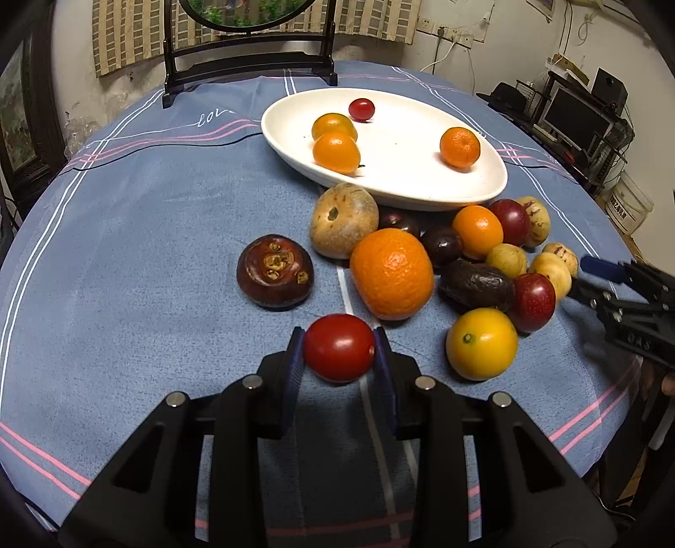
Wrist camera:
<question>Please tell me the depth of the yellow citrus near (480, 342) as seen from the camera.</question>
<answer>I'd say 10.1 cm.</answer>
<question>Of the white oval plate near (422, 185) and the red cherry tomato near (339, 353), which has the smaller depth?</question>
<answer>The red cherry tomato, by the look of it.</answer>
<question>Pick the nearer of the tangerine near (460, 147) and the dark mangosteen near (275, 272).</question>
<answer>The dark mangosteen, I think.</answer>
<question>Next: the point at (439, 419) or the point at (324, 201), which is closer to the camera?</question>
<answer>The nearer one is the point at (439, 419).</answer>
